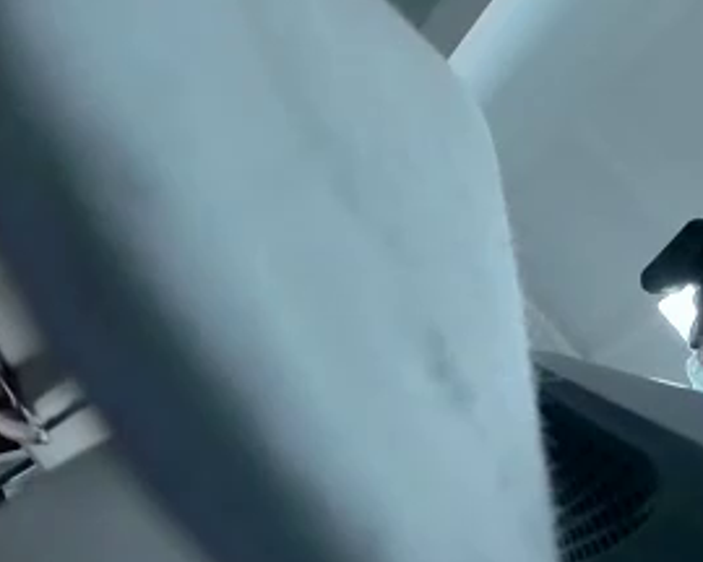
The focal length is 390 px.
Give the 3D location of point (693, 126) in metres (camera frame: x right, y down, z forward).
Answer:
(1.811, -0.747, 1.452)

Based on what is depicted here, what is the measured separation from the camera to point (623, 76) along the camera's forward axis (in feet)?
5.338

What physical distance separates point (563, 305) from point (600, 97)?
1363 millimetres

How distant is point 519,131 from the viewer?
2116 mm

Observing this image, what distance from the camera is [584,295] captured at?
2.208 metres

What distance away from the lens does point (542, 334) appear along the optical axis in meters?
2.493

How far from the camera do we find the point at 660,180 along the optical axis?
168.4 centimetres

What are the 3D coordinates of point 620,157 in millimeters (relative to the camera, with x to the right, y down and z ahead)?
(1513, -648, 1798)

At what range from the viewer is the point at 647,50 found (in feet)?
4.853

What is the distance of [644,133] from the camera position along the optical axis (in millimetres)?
1661

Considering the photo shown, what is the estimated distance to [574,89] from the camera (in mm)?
1826

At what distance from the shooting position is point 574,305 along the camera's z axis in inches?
89.57

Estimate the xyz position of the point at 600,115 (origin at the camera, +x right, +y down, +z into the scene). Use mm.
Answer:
(1406, -912, 1802)
